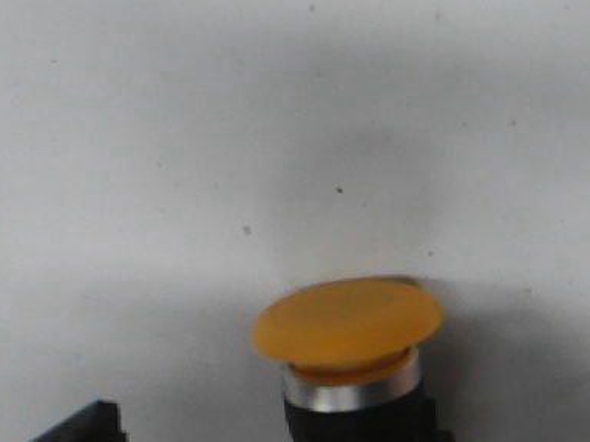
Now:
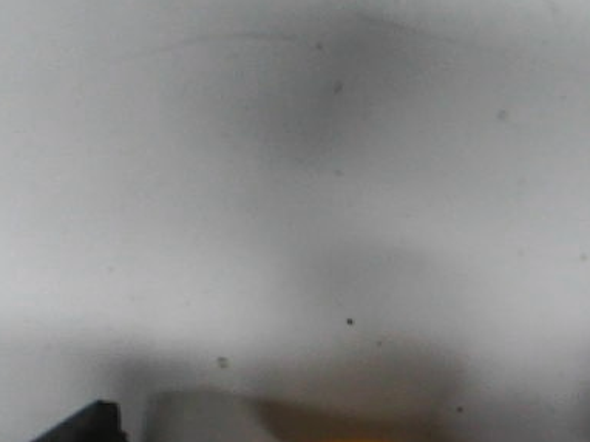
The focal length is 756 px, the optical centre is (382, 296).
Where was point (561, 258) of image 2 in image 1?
[495, 131]
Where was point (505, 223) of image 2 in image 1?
[450, 107]
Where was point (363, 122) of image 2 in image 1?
[337, 40]
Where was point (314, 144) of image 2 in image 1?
[302, 59]
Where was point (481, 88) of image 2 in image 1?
[421, 7]
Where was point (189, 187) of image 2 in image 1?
[215, 99]
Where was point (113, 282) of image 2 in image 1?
[167, 174]
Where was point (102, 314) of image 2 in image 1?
[161, 199]
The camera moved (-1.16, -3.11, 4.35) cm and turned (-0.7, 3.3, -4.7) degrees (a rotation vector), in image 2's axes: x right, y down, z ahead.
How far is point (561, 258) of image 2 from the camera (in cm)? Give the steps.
Match in image 1: (495, 131)
Lens distortion: small
Without the rotation = (495, 131) rotated by (0.7, -3.3, 4.7) degrees = (465, 131)
Shift in y = 131 - 258 = -127 px
Pixels from centre = 131 - 296 = -165 px
Depth = (focal length · move down - pixels from centre · move ahead) / shift = (756 · (-3.11) - (-165) · 4.35) / (-127) = (-2351.16 - (-717.75)) / (-127) = -1633.41 / (-127) = 12.9 cm
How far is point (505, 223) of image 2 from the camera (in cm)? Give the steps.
Match in image 1: (450, 107)
Lens distortion: small
Without the rotation = (450, 107) rotated by (0.7, -3.3, 4.7) degrees = (422, 102)
Shift in y = 102 - 223 = -121 px
Pixels from centre = 102 - 296 = -194 px
Depth = (focal length · move down - pixels from centre · move ahead) / shift = (756 · (-3.11) - (-194) · 4.35) / (-121) = (-2351.16 - (-843.9)) / (-121) = -1507.26 / (-121) = 12.5 cm
